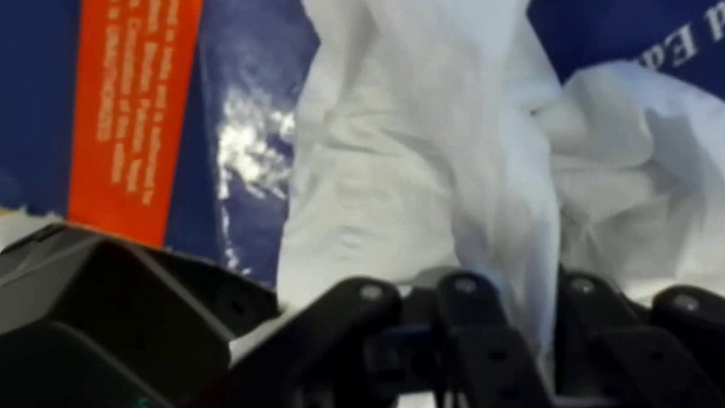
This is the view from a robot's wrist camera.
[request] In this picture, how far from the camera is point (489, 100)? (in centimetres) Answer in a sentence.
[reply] Looking through the camera, point (489, 100) is about 13.0 cm away.
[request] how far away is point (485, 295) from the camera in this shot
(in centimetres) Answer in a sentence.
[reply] Point (485, 295) appears at a camera distance of 12.2 cm.
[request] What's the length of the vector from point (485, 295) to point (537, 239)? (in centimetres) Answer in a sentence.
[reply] The distance from point (485, 295) to point (537, 239) is 1.9 cm.
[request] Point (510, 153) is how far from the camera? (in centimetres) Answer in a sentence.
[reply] From the viewpoint of this photo, point (510, 153) is 13.2 cm away.
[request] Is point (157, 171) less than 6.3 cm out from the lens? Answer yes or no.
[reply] No.
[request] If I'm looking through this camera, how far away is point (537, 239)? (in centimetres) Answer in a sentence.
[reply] The estimated depth of point (537, 239) from the camera is 13.1 cm.
